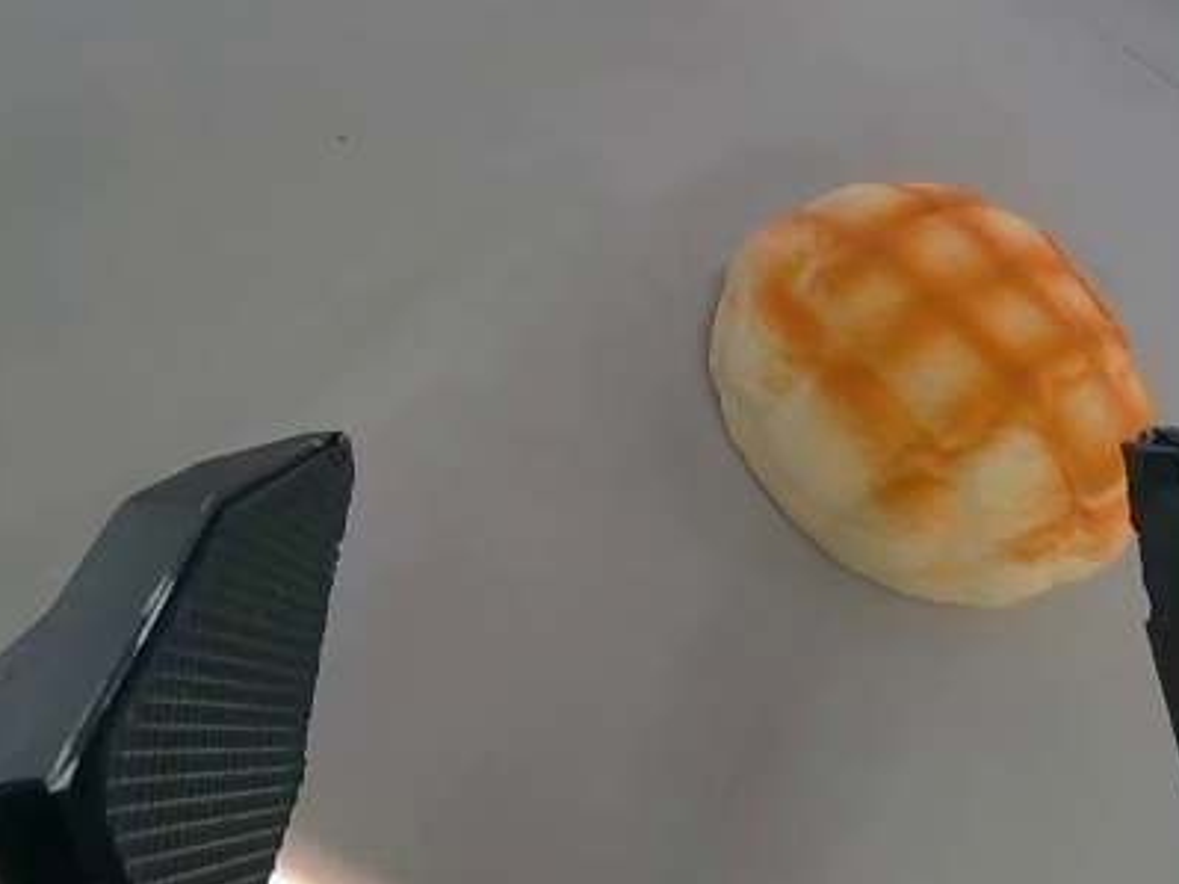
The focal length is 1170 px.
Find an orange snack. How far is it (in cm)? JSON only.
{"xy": [929, 388], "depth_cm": 21.5}
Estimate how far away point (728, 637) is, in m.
0.20
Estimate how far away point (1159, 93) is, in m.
0.36
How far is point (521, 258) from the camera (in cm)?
23.8
